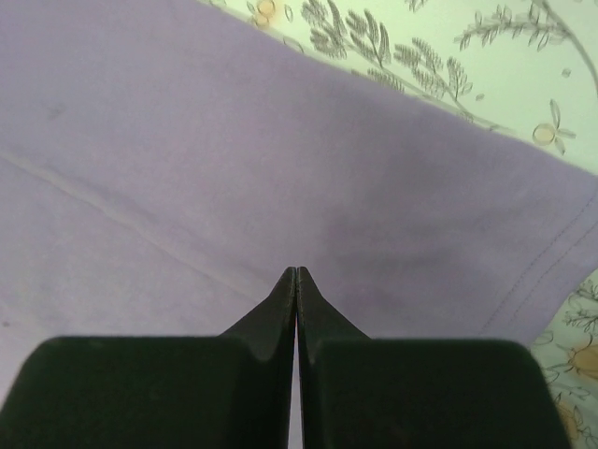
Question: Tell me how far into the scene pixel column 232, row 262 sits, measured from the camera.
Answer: Looks like 20.0 centimetres.

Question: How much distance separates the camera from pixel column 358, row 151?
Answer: I'd estimate 17.6 centimetres.

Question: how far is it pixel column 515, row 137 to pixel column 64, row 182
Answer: Roughly 24.3 centimetres.

